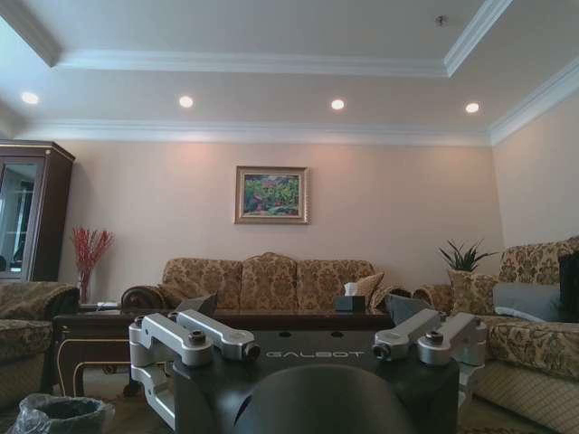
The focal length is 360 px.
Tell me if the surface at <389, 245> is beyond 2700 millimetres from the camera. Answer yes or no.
yes
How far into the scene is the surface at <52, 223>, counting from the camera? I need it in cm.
approximately 343.0 centimetres
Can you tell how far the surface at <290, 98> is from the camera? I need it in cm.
approximately 348.6 centimetres
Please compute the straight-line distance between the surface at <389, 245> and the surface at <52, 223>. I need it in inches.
approximately 134.2 inches
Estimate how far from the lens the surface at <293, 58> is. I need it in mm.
approximately 3054 millimetres
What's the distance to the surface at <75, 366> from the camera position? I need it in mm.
approximately 1453 millimetres
